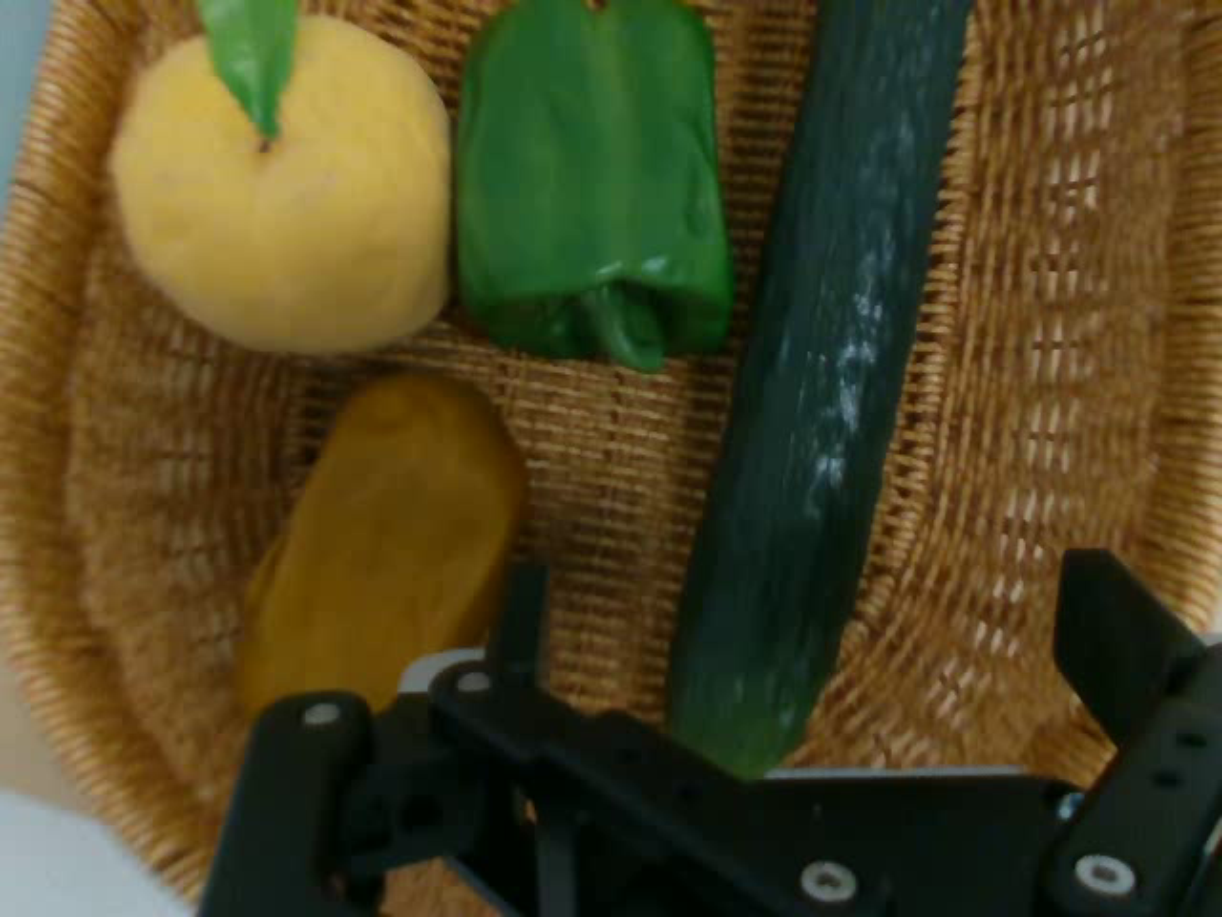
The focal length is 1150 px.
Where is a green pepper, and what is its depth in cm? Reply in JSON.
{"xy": [594, 180], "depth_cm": 25.1}
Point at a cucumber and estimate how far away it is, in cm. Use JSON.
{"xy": [831, 363], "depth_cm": 26.2}
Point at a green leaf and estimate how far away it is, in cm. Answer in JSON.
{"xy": [252, 54], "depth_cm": 25.0}
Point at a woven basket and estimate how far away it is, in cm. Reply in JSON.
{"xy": [1072, 344], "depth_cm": 28.6}
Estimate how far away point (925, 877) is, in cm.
10.3
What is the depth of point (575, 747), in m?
0.117
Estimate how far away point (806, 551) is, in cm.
25.8
